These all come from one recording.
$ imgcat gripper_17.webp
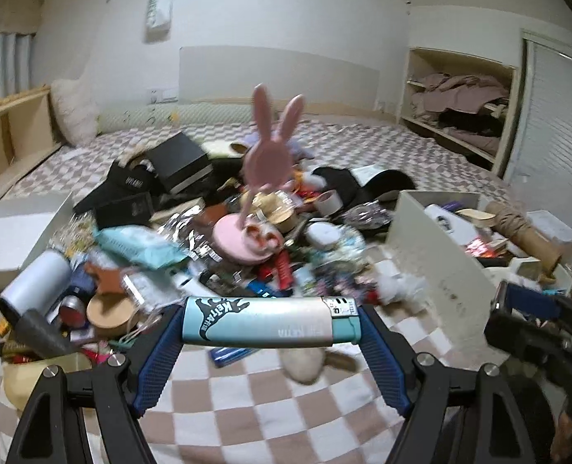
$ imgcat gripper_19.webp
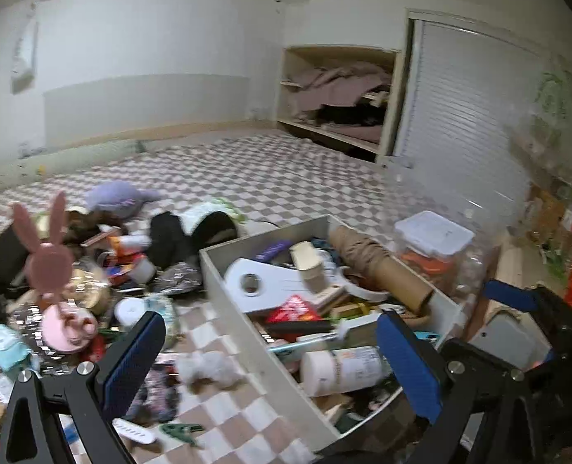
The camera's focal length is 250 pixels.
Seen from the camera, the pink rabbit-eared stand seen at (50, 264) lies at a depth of 204 mm.
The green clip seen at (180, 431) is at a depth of 202 mm.
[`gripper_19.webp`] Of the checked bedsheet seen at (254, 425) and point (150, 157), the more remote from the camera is point (150, 157).
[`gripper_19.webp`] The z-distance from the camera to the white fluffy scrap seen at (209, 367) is 265 mm.
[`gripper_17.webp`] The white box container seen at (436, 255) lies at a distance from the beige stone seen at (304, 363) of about 229 mm.
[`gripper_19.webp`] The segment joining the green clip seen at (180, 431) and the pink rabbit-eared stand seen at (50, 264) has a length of 252 mm.
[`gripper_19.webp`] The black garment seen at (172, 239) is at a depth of 452 mm.
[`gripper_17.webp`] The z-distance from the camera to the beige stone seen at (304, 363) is 225 mm.
